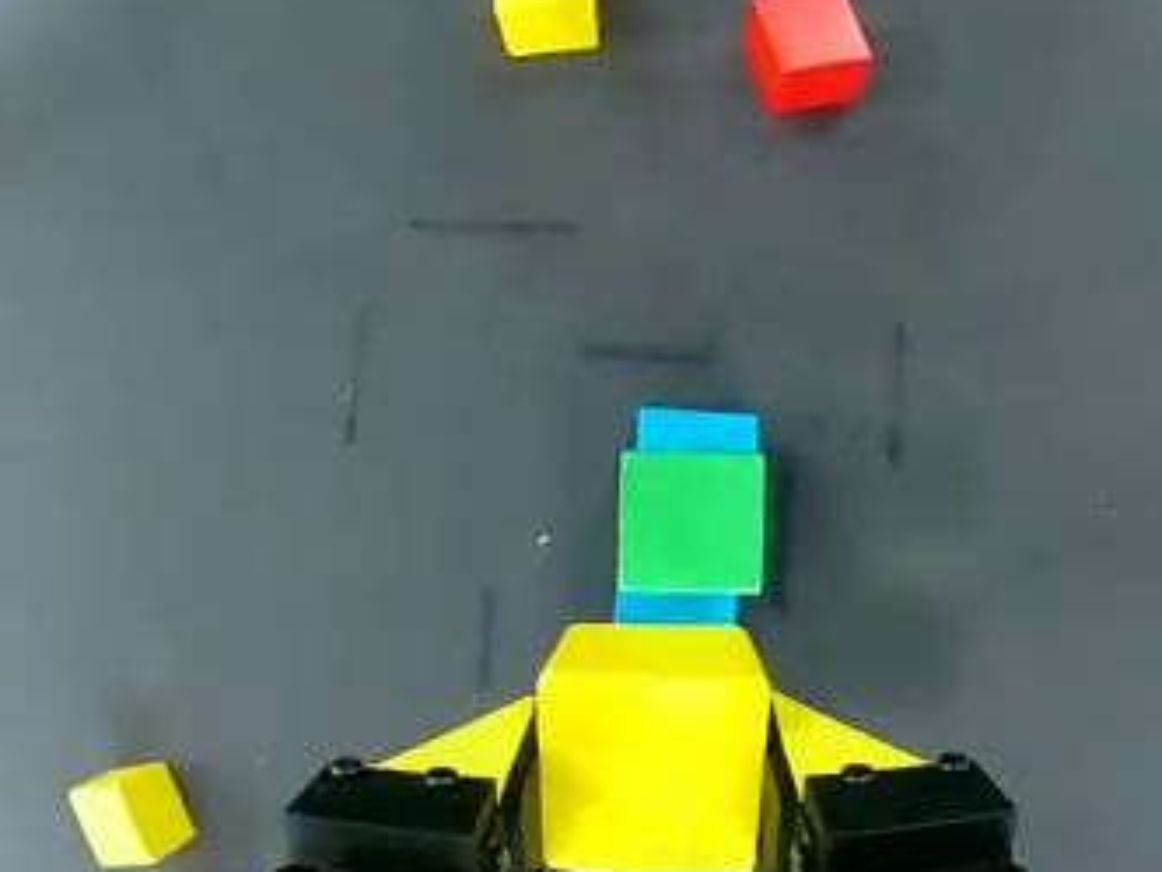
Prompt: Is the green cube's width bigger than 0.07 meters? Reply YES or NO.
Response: NO

